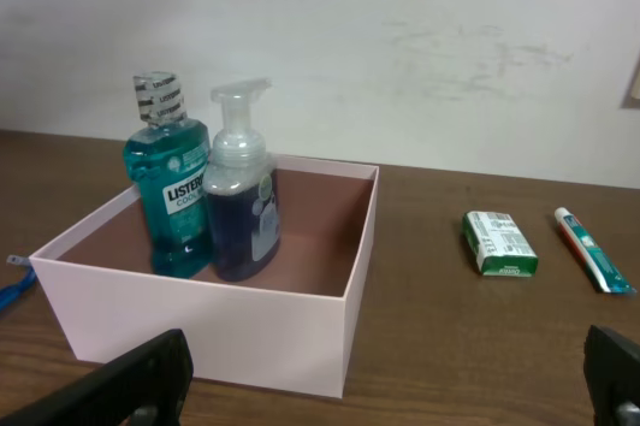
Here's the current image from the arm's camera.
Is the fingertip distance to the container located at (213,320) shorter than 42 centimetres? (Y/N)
Y
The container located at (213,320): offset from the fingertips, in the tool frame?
9.9 centimetres to the left, 8.6 centimetres down, 11.1 centimetres forward
